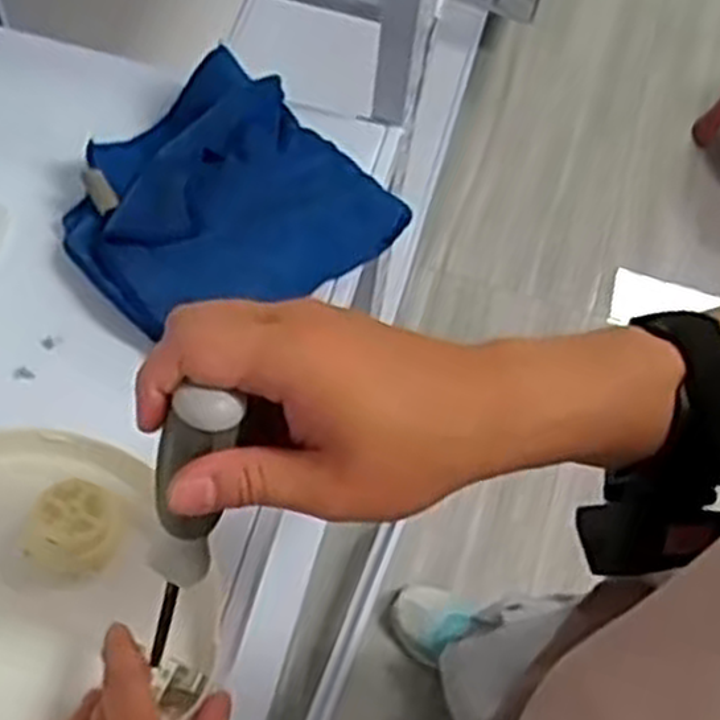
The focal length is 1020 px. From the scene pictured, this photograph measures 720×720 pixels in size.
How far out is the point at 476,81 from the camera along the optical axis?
207.8 cm

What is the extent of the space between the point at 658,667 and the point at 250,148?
43.3 centimetres

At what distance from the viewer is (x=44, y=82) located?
726 mm

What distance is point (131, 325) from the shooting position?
634 mm

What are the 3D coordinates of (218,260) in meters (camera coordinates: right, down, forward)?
(-0.088, -0.061, 0.629)

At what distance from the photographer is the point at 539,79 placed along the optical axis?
2144 mm

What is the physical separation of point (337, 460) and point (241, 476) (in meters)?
0.037

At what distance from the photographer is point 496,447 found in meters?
0.375

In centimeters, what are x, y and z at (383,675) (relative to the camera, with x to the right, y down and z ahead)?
(3.4, 47.2, 151.7)

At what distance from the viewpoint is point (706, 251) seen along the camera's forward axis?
1938mm

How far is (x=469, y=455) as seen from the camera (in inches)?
14.67

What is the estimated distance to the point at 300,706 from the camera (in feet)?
5.016

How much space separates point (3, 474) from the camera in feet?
1.900

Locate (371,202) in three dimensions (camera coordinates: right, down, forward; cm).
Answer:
(0.7, -9.9, 65.1)

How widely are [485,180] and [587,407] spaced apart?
4.983ft
